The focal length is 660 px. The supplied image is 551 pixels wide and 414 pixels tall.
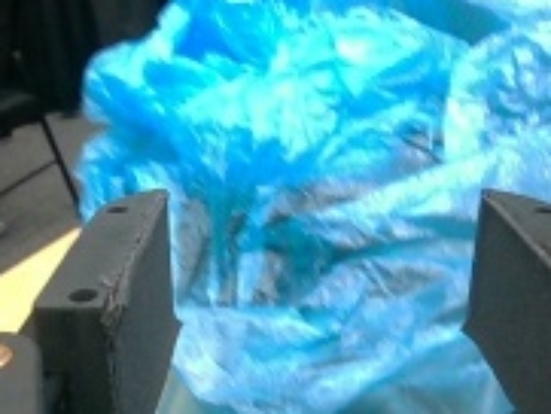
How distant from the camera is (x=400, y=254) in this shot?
142mm

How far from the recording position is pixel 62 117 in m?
2.81

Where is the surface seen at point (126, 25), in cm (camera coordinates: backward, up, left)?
(-164.3, 44.7, 36.9)

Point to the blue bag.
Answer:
(372,190)

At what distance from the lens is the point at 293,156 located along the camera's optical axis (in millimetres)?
158

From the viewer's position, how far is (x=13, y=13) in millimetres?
1838

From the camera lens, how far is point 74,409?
0.250 feet

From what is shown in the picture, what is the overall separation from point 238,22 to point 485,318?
12.9 cm

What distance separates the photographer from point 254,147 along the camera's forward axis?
0.16 m

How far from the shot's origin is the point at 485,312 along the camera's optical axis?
0.10 m

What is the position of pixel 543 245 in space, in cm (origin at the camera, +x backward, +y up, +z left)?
(-8.7, -0.5, -3.5)

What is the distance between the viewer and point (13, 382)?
6.5 centimetres
